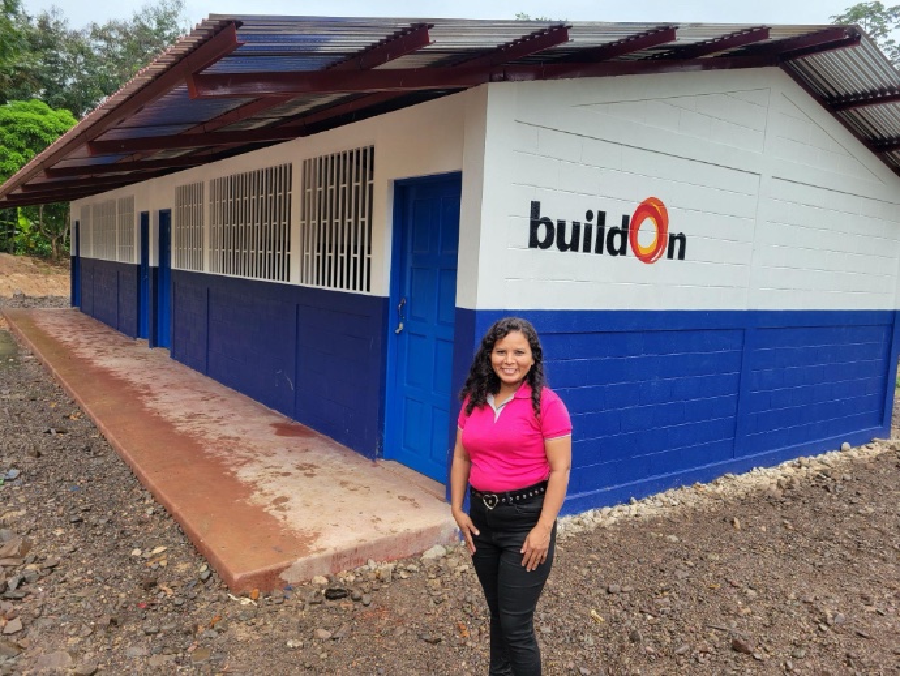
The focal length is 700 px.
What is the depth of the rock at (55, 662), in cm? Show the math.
Edge pixels: (33, 666), (73, 666)
True size ~ 17.0 cm
Size in the image = 73 - 33 = 40 px
Distance from the camera = focal length * true size / size in the image = 700 * 17.0 / 40 = 297.5 cm
